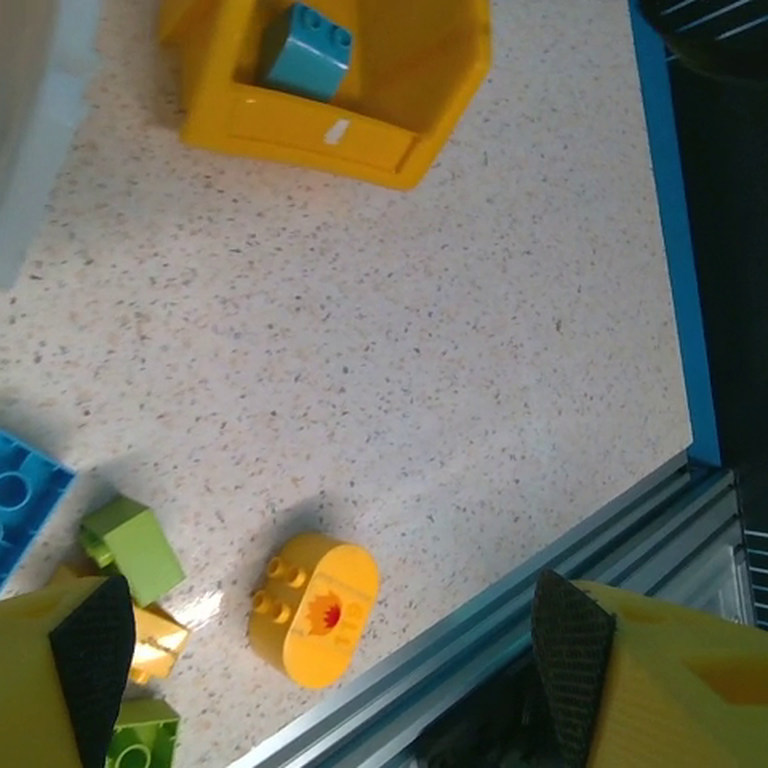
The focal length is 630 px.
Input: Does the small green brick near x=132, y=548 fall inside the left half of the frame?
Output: Yes
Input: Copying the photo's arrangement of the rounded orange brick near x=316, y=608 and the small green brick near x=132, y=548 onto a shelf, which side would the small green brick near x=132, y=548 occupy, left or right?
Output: Left
